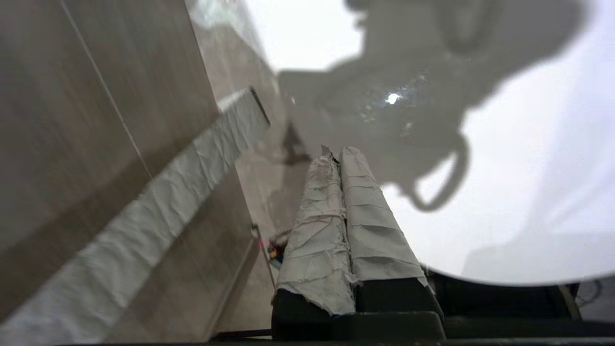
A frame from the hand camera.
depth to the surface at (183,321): 0.685 meters
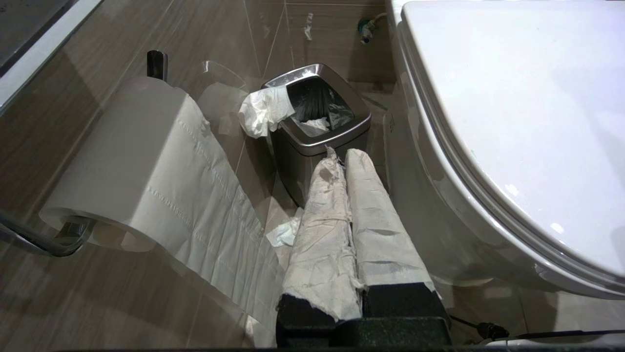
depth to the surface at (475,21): 0.506 meters
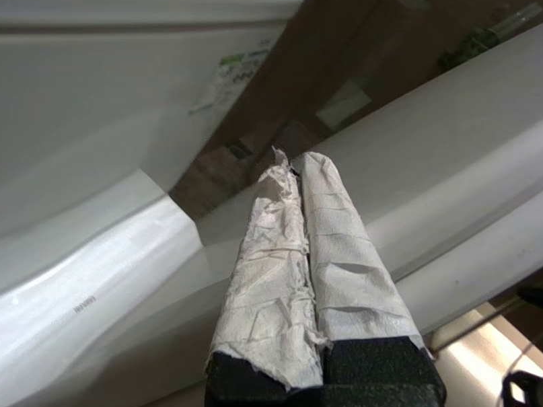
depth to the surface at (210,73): 0.369 meters
